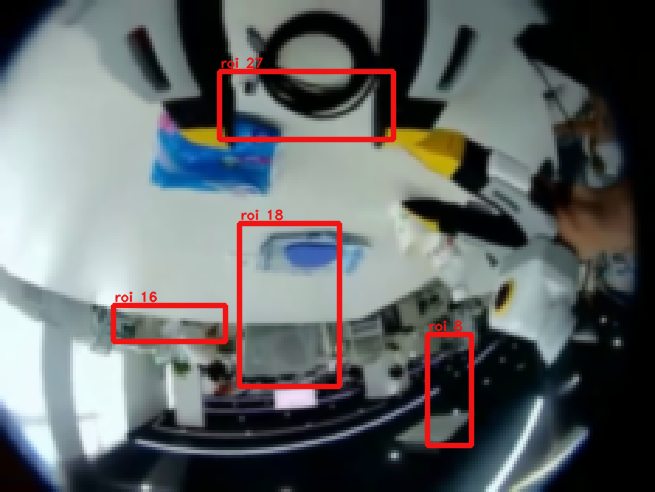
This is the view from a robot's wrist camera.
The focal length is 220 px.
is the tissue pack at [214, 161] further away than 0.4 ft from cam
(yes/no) yes
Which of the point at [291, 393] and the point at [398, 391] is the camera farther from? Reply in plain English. Of the two, the point at [291, 393] and the point at [398, 391], the farther is the point at [398, 391].
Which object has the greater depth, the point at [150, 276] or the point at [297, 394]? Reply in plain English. Between the point at [150, 276] and the point at [297, 394], the more distant from the lens is the point at [297, 394].
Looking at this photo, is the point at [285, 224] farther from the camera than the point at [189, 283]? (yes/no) no
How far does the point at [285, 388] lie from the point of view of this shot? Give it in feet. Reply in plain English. The camera depth at the point at [285, 388] is 8.5 ft.
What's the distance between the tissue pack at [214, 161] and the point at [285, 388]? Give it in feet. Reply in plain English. Measured point to point, the tissue pack at [214, 161] and the point at [285, 388] are 10.6 ft apart.
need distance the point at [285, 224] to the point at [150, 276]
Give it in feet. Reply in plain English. Between the point at [285, 224] and the point at [150, 276], the distance is 1.3 ft.
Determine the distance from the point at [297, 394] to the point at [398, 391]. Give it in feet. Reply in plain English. The direct distance between the point at [297, 394] and the point at [398, 391] works out to 11.0 ft.
